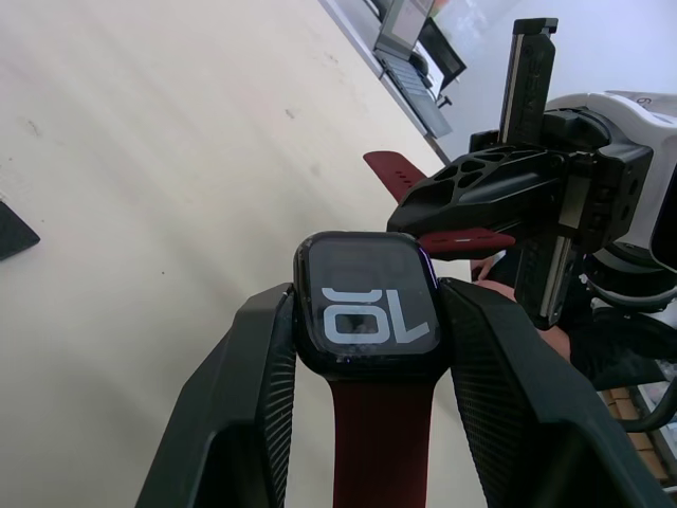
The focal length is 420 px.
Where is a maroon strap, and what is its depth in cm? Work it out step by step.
Pixel: (382, 418)
Endpoints: (335, 445), (427, 445)
Size in the image = 427 - 335 = 92 px
Actual size ≈ 1.9 cm
Depth = focal length * actual size / size in the image = 420 * 1.9 / 92 = 8.7 cm
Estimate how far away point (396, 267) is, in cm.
10.0
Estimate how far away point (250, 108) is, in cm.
27.8
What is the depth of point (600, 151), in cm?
13.1
